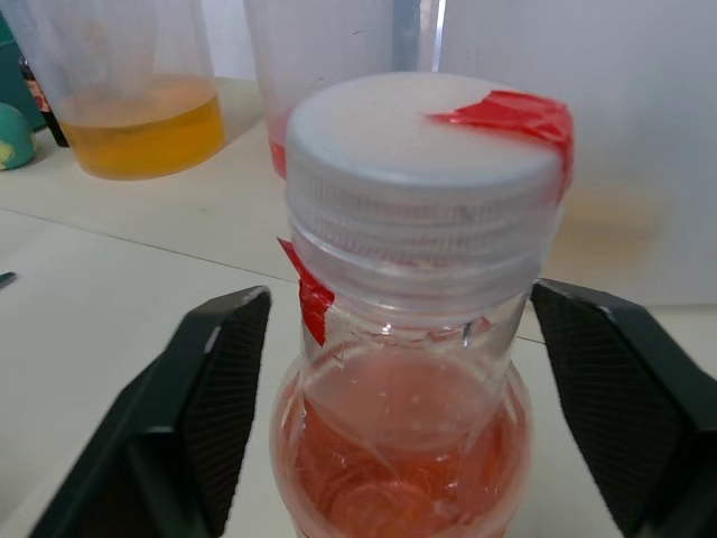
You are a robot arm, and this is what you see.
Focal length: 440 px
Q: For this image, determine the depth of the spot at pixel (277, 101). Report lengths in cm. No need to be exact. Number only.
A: 39
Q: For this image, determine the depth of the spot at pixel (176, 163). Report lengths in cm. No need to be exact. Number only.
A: 46
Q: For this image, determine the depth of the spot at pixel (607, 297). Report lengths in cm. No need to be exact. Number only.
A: 8
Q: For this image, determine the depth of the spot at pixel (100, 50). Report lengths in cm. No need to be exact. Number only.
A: 38
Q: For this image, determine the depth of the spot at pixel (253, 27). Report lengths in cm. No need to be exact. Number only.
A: 36
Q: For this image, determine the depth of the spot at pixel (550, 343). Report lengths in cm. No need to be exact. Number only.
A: 9
